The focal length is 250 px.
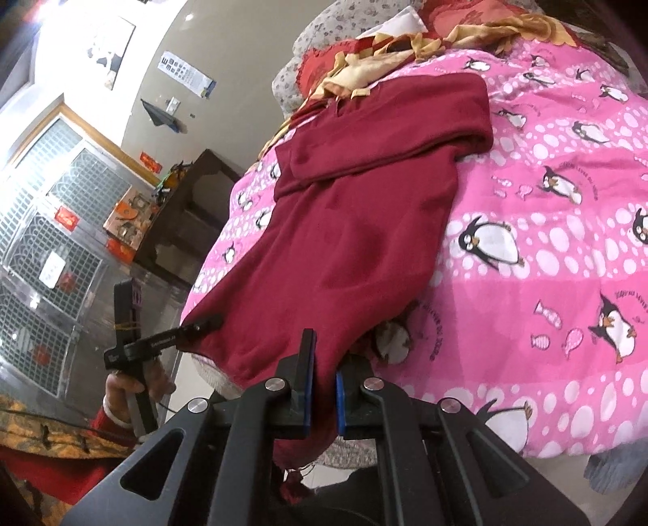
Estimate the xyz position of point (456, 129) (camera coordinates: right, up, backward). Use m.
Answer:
(0.137, 0.148, -0.202)

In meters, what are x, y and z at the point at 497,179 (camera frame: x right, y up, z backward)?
(0.169, 0.091, -0.189)

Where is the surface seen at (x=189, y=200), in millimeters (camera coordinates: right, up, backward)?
(-1436, 761, -2301)

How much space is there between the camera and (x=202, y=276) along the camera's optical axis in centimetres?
54.1

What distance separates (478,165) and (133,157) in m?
2.98

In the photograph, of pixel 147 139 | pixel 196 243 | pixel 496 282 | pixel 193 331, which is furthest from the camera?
pixel 196 243

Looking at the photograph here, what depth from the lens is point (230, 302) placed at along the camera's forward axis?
34.0 centimetres

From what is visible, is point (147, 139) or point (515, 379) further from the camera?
point (147, 139)

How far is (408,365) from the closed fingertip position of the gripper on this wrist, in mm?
71

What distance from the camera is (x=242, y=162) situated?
1.82 m

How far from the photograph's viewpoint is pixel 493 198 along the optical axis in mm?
181

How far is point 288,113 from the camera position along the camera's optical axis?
106.7 cm

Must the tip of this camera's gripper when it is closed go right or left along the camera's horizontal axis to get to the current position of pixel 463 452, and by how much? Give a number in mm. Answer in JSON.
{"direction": "right", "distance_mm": 35}

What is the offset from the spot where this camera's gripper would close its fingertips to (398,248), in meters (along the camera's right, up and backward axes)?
(0.056, 0.055, -0.059)

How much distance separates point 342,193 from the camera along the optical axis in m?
0.33

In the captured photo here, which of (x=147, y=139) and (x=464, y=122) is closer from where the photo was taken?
(x=464, y=122)

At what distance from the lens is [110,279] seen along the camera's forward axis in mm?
1674

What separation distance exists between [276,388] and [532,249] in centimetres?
19.4

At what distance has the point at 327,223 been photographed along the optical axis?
1.018 ft

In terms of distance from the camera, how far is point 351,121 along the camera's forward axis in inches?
14.18

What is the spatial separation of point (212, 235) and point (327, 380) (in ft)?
9.33

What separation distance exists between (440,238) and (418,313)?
6.8 centimetres

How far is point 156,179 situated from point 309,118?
2.46 metres

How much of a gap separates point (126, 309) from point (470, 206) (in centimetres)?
39.4

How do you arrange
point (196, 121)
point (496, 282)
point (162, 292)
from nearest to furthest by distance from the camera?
point (496, 282) < point (196, 121) < point (162, 292)

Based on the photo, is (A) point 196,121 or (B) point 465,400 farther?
(A) point 196,121

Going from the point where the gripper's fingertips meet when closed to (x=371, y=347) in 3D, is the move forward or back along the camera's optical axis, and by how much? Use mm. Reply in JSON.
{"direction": "forward", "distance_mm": 56}
